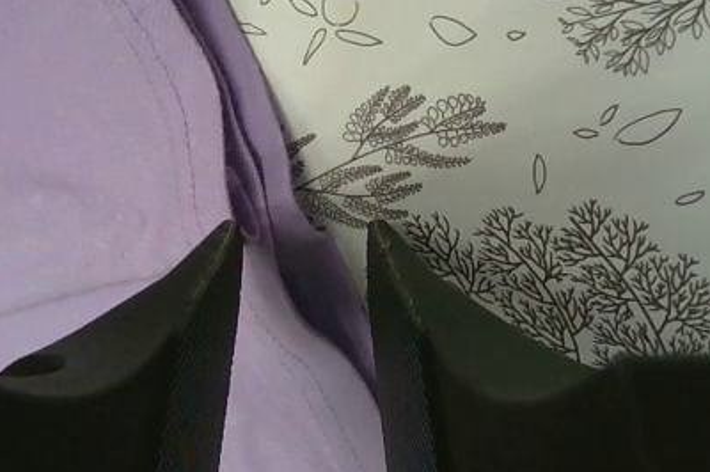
Input: From the jaws, how far left or right is the cloth at (66, 119)?
Output: 6.3 centimeters left.
Input: Estimate the distance from the camera to the cloth at (66, 119).
Output: 18.5 centimeters.
